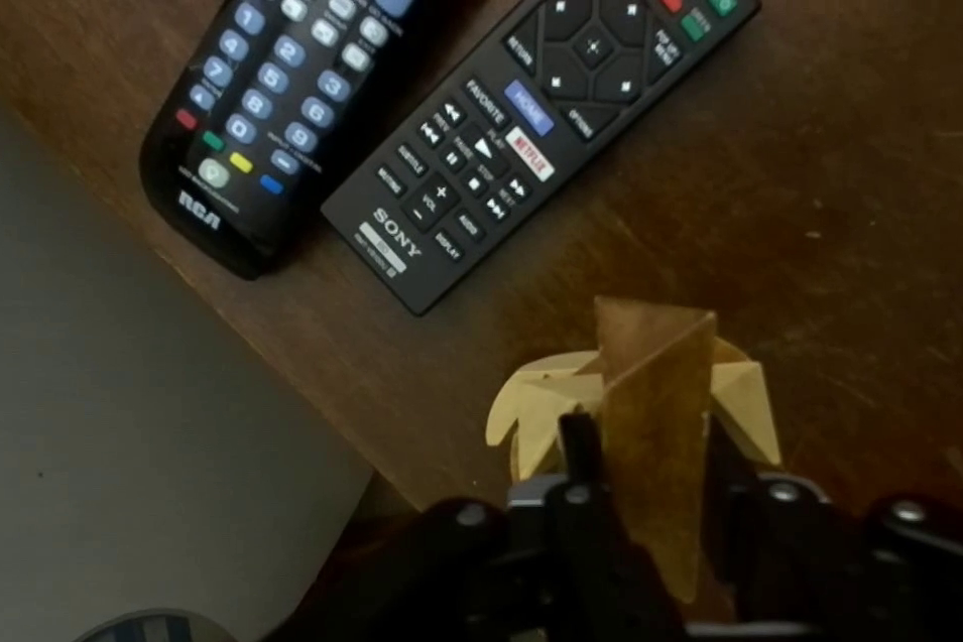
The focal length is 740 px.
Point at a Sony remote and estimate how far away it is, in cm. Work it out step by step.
Position in the image: (514, 146)
Edges: (481, 42), (588, 160)
Apparent size = sqrt((588 - 481)**2 + (160 - 42)**2) = 159 px
True size ~ 4.2 cm
Distance from the camera = focal length * true size / apparent size = 740 * 4.2 / 159 = 19.5 cm
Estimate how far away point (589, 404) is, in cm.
17.2
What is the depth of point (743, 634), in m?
0.10
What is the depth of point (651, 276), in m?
0.23
